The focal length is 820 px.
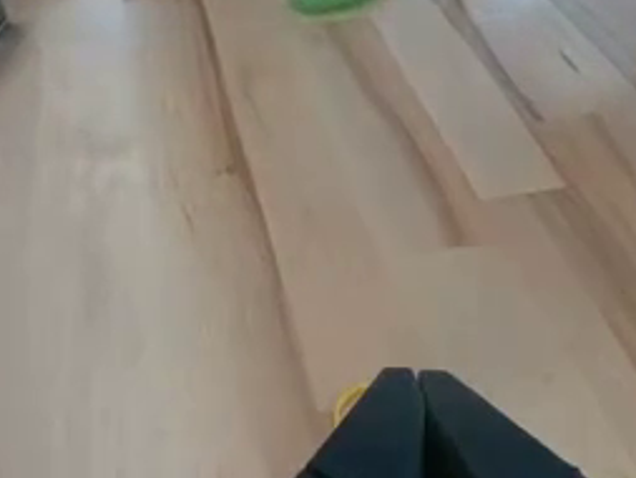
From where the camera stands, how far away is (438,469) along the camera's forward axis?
0.264 ft

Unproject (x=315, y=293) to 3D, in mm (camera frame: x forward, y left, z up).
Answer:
(312, 1, -21)

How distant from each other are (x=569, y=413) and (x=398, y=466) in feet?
0.694

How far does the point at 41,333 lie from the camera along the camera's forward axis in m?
0.299

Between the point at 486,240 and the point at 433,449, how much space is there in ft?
0.853

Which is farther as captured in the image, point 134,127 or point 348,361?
point 134,127

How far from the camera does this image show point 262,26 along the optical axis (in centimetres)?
47.1

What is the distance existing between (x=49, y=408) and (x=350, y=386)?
0.102 m

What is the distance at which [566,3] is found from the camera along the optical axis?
493 millimetres

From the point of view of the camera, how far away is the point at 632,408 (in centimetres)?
26.8

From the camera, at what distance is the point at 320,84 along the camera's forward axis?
424mm

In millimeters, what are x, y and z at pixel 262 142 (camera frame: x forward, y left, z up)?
(387, 26, 45)

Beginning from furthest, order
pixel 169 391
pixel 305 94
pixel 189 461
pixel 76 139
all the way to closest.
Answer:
pixel 305 94 → pixel 76 139 → pixel 169 391 → pixel 189 461

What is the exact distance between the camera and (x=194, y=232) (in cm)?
34.0

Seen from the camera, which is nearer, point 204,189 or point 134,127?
point 204,189

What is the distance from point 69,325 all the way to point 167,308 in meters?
0.036

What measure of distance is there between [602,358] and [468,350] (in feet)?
0.156

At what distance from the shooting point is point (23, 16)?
0.484 meters

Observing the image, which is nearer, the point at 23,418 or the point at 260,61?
the point at 23,418

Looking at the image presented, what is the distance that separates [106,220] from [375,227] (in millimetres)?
113

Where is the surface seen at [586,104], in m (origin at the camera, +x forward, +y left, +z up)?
(0.409, -0.137, 0.068)

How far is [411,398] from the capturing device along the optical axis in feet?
0.304

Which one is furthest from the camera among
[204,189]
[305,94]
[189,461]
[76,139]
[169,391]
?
[305,94]
